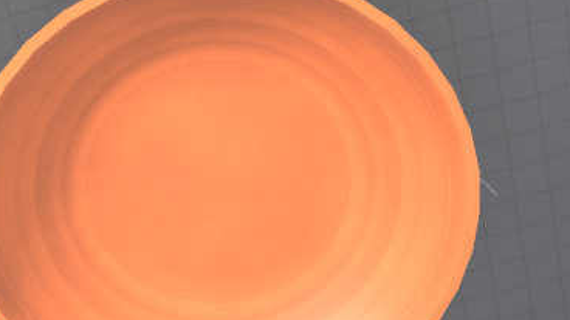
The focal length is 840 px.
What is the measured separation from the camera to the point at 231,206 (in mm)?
264

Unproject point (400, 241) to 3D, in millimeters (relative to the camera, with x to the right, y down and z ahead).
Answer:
(35, 25, 261)

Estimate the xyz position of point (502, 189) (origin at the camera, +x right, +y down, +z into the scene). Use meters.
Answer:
(0.069, 0.010, 0.276)

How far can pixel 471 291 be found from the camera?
0.949 feet

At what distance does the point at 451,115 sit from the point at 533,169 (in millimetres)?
58

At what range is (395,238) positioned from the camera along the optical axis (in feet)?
0.860

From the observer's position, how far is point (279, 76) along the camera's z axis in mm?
249

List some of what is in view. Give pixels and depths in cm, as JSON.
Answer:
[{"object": "bowl", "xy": [219, 197], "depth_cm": 26.2}]

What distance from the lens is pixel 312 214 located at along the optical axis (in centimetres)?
26.8

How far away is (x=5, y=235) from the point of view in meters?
0.240

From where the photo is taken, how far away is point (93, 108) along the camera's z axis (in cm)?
24.4

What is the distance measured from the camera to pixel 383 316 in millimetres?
264
